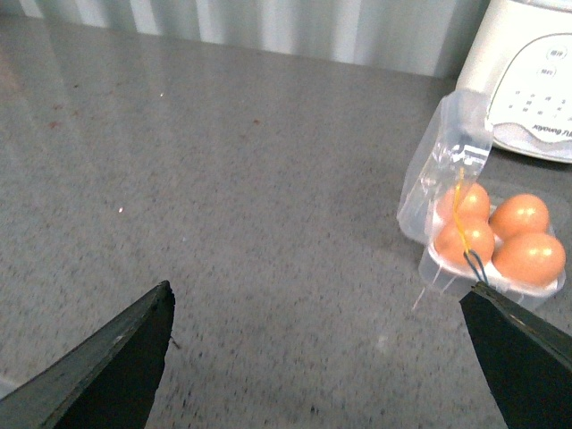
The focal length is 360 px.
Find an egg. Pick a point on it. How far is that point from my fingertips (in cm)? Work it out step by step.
Where the fingertips would meet: at (317, 295), depth ~ 10.2 cm
Egg: at (531, 258), depth ~ 25.3 cm
Ahead = object depth - fingertip depth = 25.3 - 10.2 = 15.1 cm
Right of the fingertips ~ 16.7 cm
Down from the fingertips ~ 0.6 cm
Distance = sqrt(ahead**2 + right**2 + down**2) = sqrt(15.1**2 + 16.7**2 + 0.6**2) = 22.5 cm
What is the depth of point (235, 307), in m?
0.273
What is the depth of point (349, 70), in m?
0.668
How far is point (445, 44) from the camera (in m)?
0.626
